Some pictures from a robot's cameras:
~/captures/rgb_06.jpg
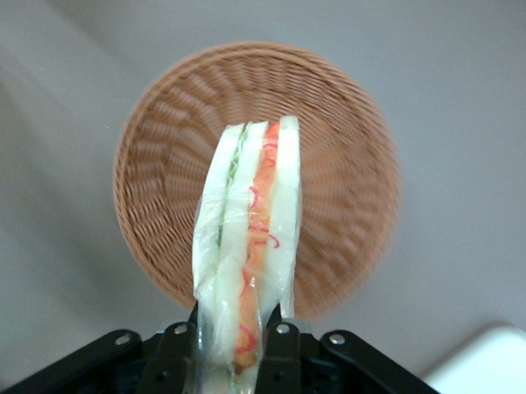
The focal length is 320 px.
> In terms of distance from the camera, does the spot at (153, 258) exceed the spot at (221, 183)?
yes
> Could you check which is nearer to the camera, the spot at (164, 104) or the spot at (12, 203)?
the spot at (164, 104)
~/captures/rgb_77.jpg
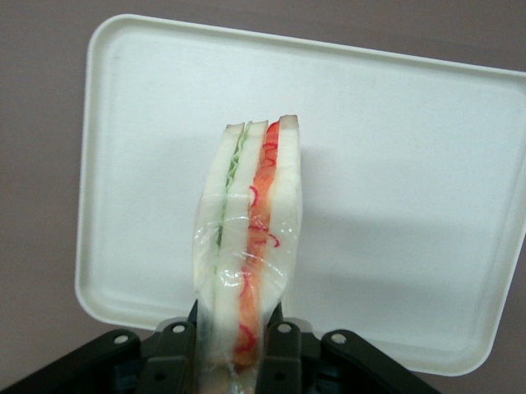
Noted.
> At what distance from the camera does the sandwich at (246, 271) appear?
~5.3 in
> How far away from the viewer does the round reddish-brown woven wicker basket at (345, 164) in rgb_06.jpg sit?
~13.7 in
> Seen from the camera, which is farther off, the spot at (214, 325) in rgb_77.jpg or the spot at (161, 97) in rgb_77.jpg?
the spot at (161, 97) in rgb_77.jpg
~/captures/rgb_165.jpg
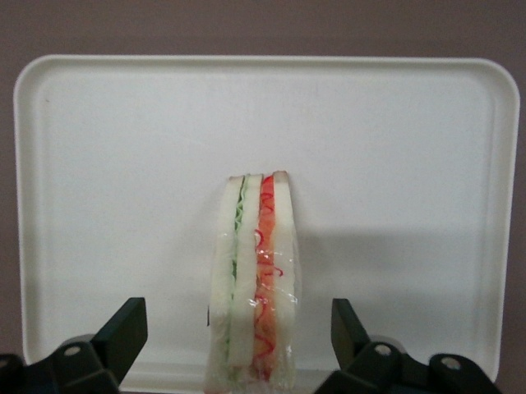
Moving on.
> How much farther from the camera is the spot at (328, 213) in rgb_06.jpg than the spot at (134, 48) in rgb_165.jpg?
4.3 in
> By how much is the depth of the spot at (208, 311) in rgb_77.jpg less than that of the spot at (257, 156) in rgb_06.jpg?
1.6 in
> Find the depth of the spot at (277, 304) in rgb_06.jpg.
~5.4 in
